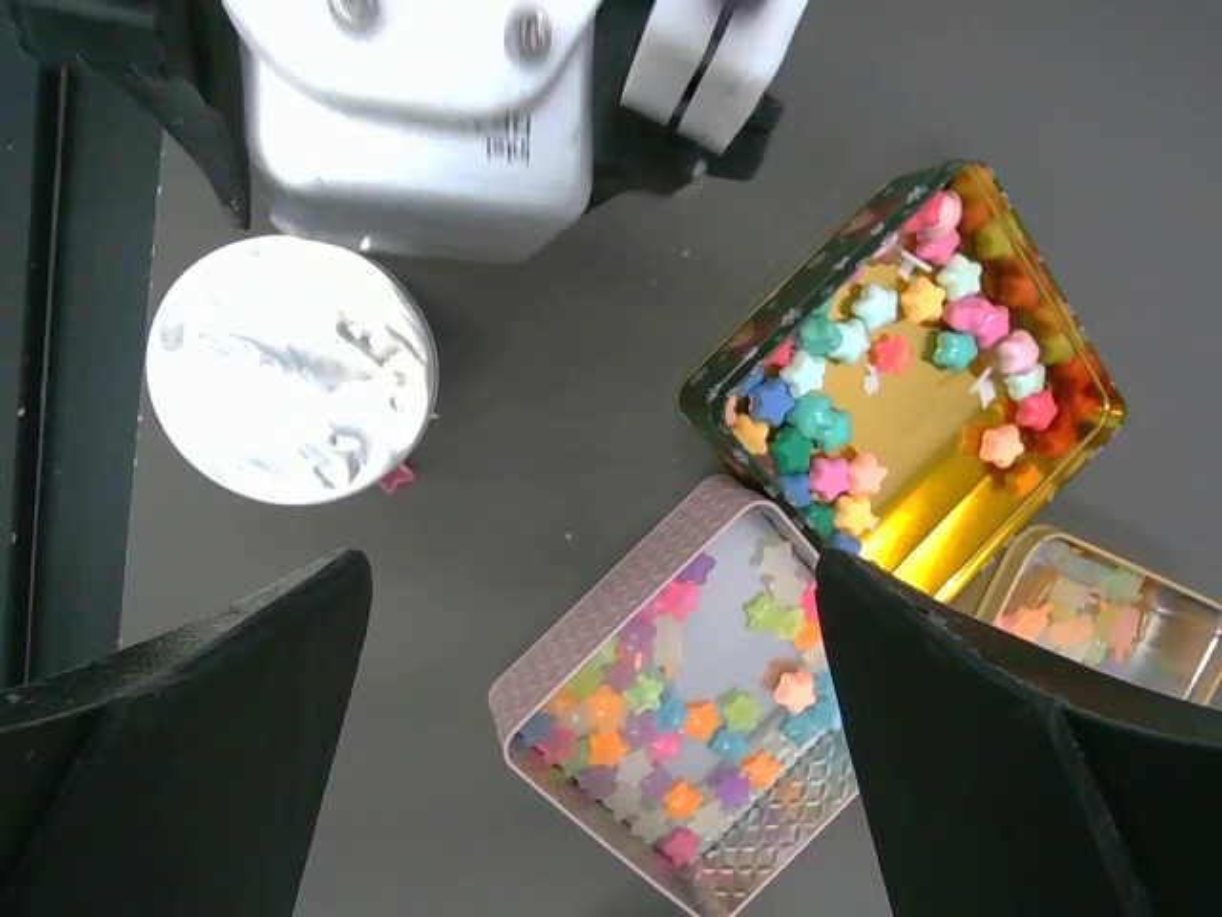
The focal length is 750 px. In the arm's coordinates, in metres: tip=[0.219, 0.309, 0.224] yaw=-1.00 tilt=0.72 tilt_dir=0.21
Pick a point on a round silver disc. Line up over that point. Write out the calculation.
Round silver disc: at (291, 362)
Going straight down, the gripper lands at: (463, 417)
Offset right in the image ≈ -0.063 m
Offset up in the image ≈ 0.033 m
Image right, in the arm's axes = (cos(yaw), sin(yaw)) = (cos(-1.00), sin(-1.00)) = (0.540, -0.841)
Image up, in the arm's axes = (-sin(yaw), cos(yaw)) = (0.841, 0.540)
Move = offset right × image right + offset up × image up = -0.063 × (0.540, -0.841) + 0.033 × (0.841, 0.540) = (-0.006, 0.071) m
Target = tip + move = (0.219, 0.309) + (-0.006, 0.071) = (0.213, 0.380) m
Length of the move = √((-0.006)² + 0.071²) = 0.071 m
Lined up before moving (within 0.02 m)? 0.071 ≥ 0.02, so no
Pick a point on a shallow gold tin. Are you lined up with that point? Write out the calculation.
Shallow gold tin: at (1062, 593)
Going straight down, the gripper lands at: (463, 417)
Offset right in the image ≈ 0.357 m
Offset up in the image ≈ -0.118 m
Image right, in the arm's axes = (cos(yaw), sin(yaw)) = (cos(-1.00), sin(-1.00)) = (0.540, -0.841)
Image up, in the arm's axes = (-sin(yaw), cos(yaw)) = (0.841, 0.540)
Move = offset right × image right + offset up × image up = 0.357 × (0.540, -0.841) + (-0.118) × (0.841, 0.540) = (0.094, -0.364) m
Target = tip + move = (0.219, 0.309) + (0.094, -0.364) = (0.313, -0.055) m
Length of the move = √(0.094² + (-0.364)²) = 0.376 m
Lined up (within 0.02 m)? 0.376 ≥ 0.02, so no
